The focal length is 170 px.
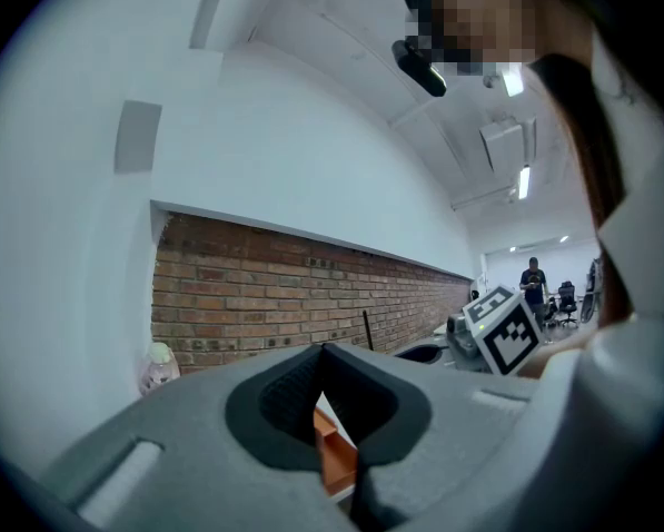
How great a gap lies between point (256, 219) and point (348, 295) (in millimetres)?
692

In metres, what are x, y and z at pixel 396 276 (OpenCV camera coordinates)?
(0.558, 0.092, 1.409)

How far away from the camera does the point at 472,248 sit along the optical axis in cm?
388.8

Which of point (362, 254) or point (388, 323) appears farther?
point (388, 323)

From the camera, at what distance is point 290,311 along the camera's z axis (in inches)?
31.24

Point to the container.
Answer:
(335,456)

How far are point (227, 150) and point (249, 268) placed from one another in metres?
0.519

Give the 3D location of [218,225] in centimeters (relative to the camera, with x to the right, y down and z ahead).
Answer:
(-49.0, -17.7, 62.9)

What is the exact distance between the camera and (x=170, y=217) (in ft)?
1.644

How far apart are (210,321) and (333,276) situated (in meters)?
0.666

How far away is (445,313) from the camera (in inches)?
86.18

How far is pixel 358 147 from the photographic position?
1.117 meters

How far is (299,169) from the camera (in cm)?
75.4

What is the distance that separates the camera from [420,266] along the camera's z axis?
69.48 inches

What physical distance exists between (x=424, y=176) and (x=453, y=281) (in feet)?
6.005

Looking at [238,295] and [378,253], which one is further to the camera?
[378,253]

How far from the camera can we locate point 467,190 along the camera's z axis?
2.802 metres

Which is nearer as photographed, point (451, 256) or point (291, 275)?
point (291, 275)
